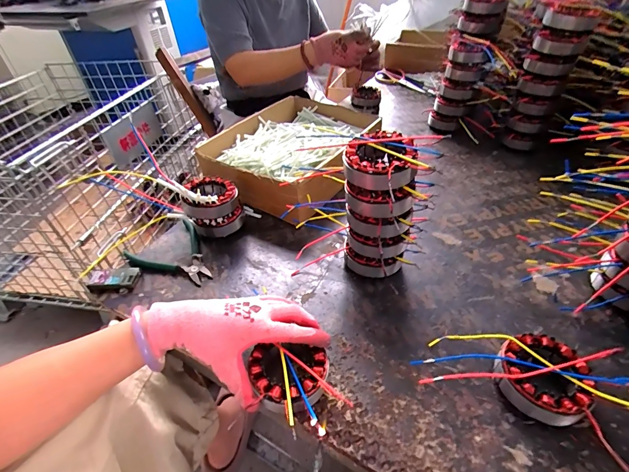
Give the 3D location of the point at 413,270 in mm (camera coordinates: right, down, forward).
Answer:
(146, 52, 497)

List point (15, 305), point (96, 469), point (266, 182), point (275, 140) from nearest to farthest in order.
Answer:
point (96, 469) → point (266, 182) → point (275, 140) → point (15, 305)

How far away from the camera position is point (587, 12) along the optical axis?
586mm

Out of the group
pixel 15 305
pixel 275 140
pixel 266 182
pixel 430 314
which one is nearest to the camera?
pixel 430 314

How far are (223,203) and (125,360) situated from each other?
263 mm

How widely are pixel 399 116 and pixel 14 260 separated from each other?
4.046 ft

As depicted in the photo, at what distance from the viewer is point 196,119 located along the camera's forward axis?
1.382 metres

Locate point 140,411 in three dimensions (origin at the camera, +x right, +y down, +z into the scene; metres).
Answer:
(-0.188, 0.191, 0.366)

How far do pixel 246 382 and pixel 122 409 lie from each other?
0.437 feet

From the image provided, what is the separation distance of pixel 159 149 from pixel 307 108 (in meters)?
0.706

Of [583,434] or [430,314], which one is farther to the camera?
[430,314]

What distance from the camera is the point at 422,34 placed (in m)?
1.250

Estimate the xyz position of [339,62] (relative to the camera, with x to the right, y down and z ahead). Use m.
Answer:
(0.059, -0.411, 0.797)

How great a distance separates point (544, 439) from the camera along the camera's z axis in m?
0.330

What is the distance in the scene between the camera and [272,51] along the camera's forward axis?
83.3cm

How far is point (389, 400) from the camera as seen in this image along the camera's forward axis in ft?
1.199

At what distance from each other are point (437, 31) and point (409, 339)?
1253mm

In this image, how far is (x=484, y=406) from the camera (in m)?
0.356

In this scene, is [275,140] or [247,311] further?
[275,140]

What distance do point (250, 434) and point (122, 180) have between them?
2.717 feet

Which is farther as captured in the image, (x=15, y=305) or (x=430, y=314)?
(x=15, y=305)

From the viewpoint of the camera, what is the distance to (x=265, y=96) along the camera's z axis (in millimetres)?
1016

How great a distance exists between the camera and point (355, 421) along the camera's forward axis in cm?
35.1
